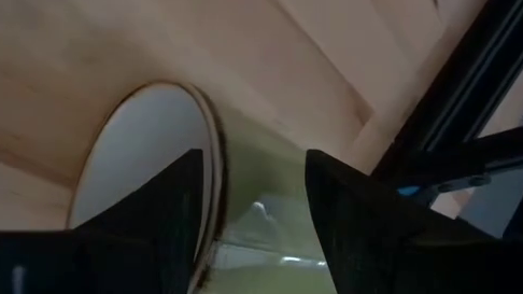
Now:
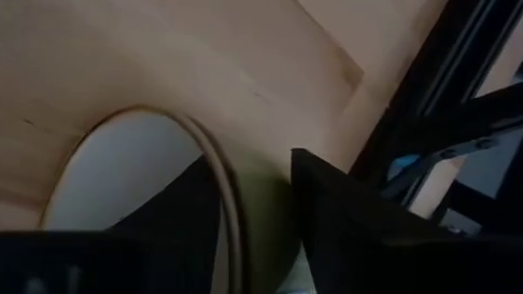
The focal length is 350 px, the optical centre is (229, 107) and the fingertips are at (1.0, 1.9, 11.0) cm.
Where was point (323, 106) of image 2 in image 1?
[335, 136]
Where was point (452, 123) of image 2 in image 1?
[450, 160]
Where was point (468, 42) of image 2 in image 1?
[471, 89]
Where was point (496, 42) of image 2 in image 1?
[496, 93]
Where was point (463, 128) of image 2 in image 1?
[458, 166]
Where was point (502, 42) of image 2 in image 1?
[502, 93]
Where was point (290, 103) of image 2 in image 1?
[306, 132]
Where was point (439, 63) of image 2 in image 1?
[443, 106]
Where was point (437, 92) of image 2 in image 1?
[439, 132]
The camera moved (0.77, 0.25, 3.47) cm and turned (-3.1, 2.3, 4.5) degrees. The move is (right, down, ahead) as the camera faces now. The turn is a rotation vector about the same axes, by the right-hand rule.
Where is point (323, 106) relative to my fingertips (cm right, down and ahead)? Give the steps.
In image 1: (335, 136)
Lens distortion: small
Without the rotation = (335, 136) rotated by (3.1, -2.3, -4.5) degrees = (321, 109)
Shift in y = 109 - 106 = 3 px, too small to triangulate
Depth: about 21.0 cm
Right of the camera = (x - centre x) * depth / focal length = (323 - 229) * 21.0 / 350 = 5.6 cm
Down from the camera = (y - centre y) * depth / focal length = (106 - 107) * 21.0 / 350 = -0.1 cm
Offset = (right, down, depth) - fingertips = (5.6, -0.1, 21.0) - (1.0, 1.9, 11.0) = (4.6, -2.0, 10.0) cm
Between the fingers? no
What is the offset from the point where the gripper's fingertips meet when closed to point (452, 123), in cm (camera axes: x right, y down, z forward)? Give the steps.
In image 1: (450, 160)
Lens distortion: small
Without the rotation = (450, 160) rotated by (3.1, -2.3, -4.5) degrees = (432, 123)
Shift in x = 432 - 452 = -20 px
Pixels from centre = 432 - 229 = 203 px
Depth = (focal length * move right - pixels from centre * move ahead) / shift = (350 * 0.77 - 203 * 3.47) / (-20) = (269.5 - 704.41) / (-20) = -434.91 / (-20) = 21.7 cm
Right of the camera: about 14.0 cm
Down from the camera: about 1.0 cm
Offset = (right, down, depth) - fingertips = (14.0, 1.0, 21.7) - (1.0, 1.9, 11.0) = (13.0, -0.9, 10.7) cm
Between the fingers? no
